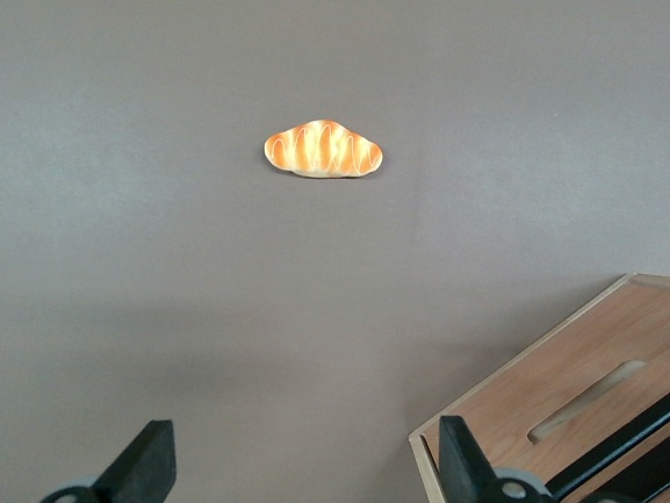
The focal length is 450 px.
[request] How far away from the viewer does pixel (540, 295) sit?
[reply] 533mm
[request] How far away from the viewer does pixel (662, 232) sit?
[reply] 528mm
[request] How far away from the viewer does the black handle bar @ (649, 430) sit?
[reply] 294mm
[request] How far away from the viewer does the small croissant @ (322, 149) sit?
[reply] 500mm
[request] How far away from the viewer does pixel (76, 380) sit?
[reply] 545mm
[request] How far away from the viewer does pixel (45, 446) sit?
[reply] 549mm
